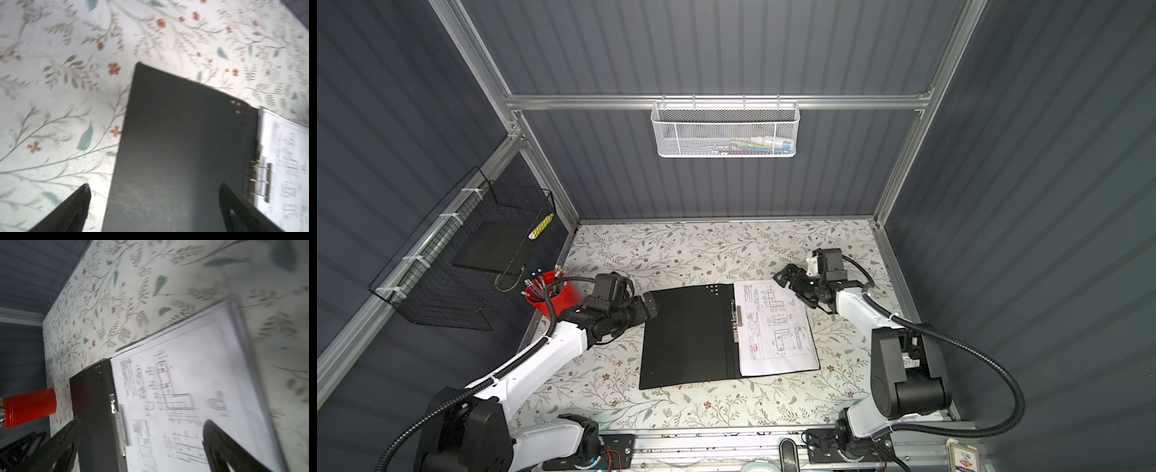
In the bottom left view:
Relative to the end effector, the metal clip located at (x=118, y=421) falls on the left.
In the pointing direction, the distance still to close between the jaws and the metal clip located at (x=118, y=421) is 114 mm.
